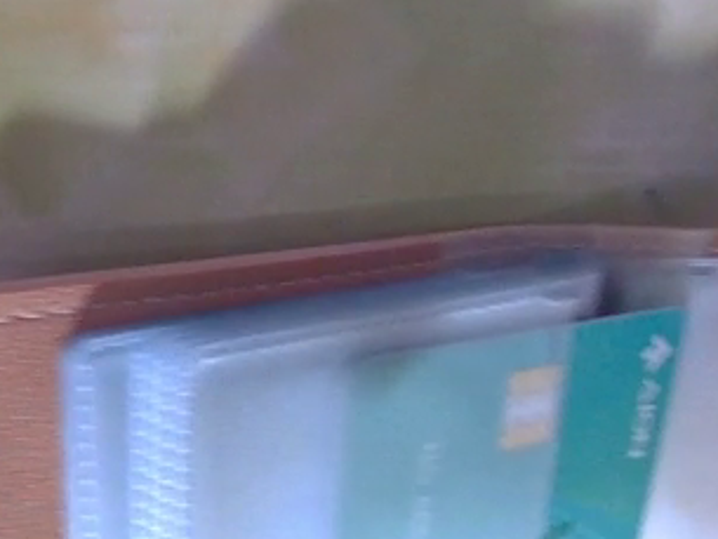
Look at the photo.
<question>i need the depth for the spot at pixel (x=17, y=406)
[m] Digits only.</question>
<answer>0.088</answer>
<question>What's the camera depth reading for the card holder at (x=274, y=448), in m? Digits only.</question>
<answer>0.097</answer>
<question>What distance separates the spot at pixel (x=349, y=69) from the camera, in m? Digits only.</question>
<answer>0.103</answer>
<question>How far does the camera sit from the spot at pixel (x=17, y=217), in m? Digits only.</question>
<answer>0.088</answer>
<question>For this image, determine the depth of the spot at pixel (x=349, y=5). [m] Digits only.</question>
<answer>0.100</answer>
